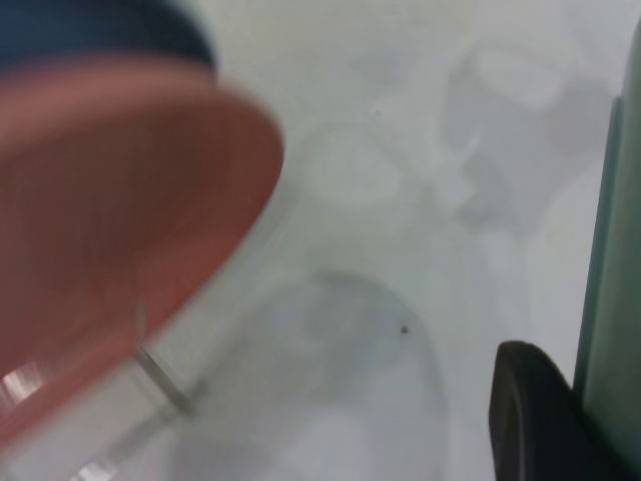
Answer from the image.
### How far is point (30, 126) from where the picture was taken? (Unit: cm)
13.5

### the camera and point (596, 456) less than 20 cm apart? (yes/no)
Yes.

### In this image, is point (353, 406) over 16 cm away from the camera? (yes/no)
Yes.

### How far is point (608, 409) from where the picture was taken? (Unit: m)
0.117

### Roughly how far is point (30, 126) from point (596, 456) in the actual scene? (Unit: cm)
12.6

